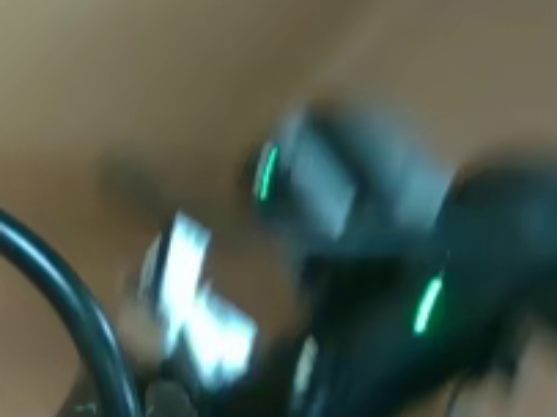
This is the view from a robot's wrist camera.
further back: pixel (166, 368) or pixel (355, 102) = Pixel (355, 102)
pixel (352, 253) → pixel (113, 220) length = 55 cm
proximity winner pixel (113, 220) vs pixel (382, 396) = Pixel (382, 396)
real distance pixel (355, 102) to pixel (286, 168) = 65 cm
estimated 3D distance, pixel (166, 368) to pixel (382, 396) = 10 cm
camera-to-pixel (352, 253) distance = 38 cm
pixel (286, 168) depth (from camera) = 40 cm
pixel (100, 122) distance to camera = 90 cm
